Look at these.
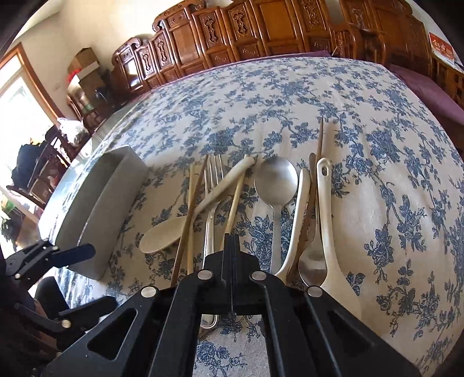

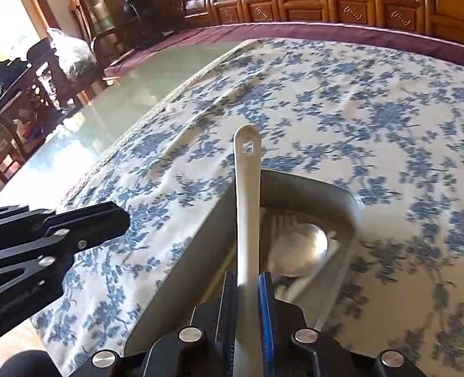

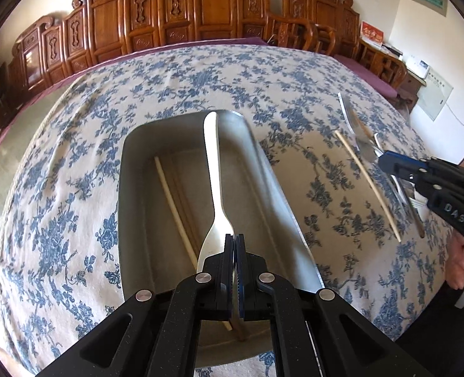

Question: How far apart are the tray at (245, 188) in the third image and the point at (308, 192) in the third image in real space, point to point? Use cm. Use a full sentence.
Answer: A string stretched from the tray at (245, 188) in the third image to the point at (308, 192) in the third image would measure 7.1 cm.

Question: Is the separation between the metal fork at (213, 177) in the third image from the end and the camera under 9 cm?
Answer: No.

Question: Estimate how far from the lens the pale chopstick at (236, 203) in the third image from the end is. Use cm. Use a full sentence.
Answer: The depth at the pale chopstick at (236, 203) in the third image from the end is 17.7 cm.

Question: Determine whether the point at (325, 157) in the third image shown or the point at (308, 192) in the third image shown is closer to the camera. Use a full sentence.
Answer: When the point at (325, 157) in the third image shown and the point at (308, 192) in the third image shown are compared by distance to the camera, the closer is the point at (308, 192) in the third image shown.

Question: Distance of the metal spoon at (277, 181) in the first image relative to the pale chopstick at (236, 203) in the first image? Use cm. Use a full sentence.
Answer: The pale chopstick at (236, 203) in the first image and the metal spoon at (277, 181) in the first image sit about 4.6 cm from each other.

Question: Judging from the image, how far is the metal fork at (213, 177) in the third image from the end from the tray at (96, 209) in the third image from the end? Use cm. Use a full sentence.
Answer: The distance from the metal fork at (213, 177) in the third image from the end to the tray at (96, 209) in the third image from the end is 15.9 cm.

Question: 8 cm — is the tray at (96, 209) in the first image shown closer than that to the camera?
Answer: No.

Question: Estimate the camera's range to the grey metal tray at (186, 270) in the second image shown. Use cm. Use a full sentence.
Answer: The depth of the grey metal tray at (186, 270) in the second image shown is 22.3 cm.

